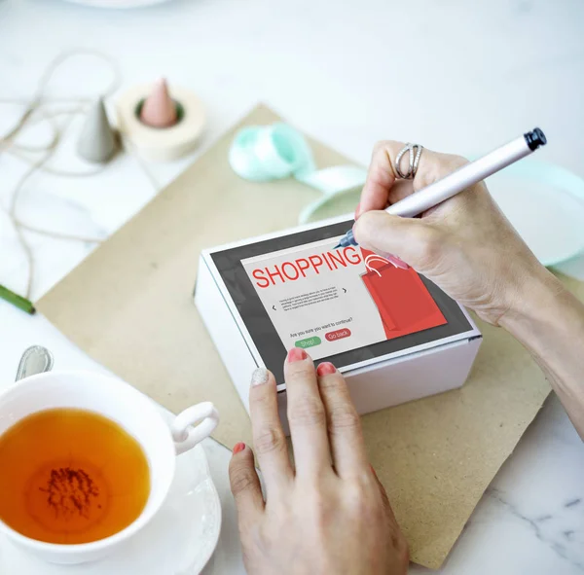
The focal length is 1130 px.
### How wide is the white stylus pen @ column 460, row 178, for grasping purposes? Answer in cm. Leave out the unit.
1.0

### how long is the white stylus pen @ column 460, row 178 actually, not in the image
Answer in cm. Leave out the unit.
12.1

